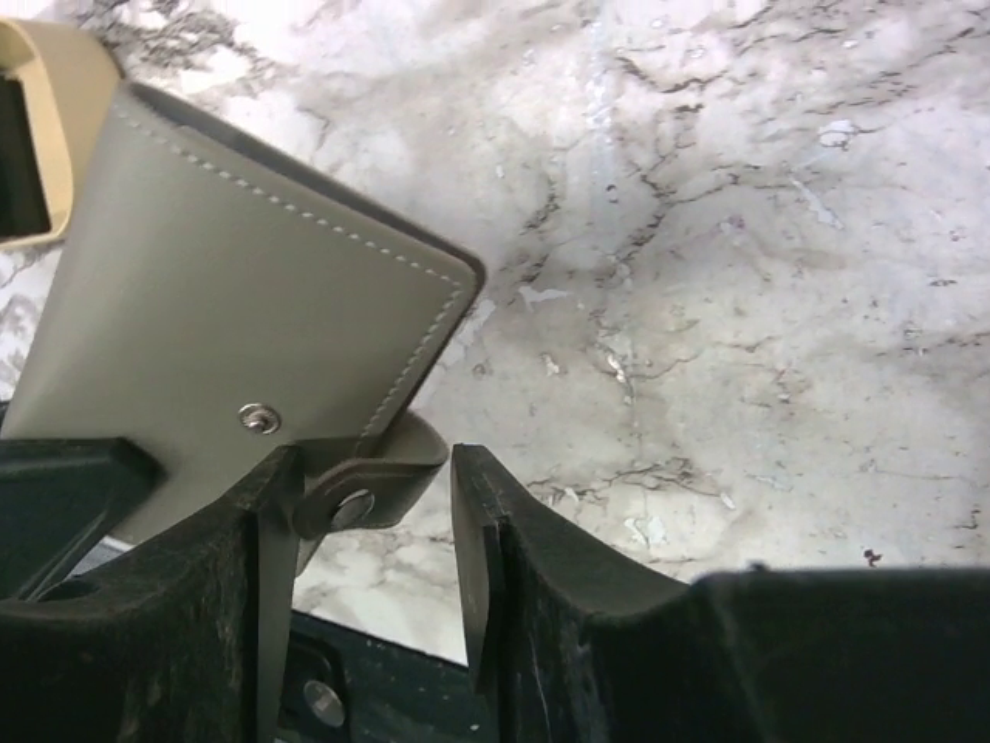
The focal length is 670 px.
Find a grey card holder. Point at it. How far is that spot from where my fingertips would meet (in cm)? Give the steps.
Where the fingertips would meet: at (379, 459), depth ≈ 14.9 cm
Grey card holder: at (257, 305), depth ≈ 12.4 cm
Forward = object depth - fingertip depth = 12.4 - 14.9 = -2.5 cm
Right of the fingertips ≈ -2.2 cm
Down from the fingertips ≈ -3.1 cm
Total distance = √(forward² + right² + down²) = √((-2.5)² + (-2.2)² + (-3.1)²) = 4.5 cm
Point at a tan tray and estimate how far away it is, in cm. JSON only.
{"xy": [51, 54], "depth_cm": 30.3}
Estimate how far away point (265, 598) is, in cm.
10.2
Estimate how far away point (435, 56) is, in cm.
23.2
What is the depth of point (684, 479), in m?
0.226
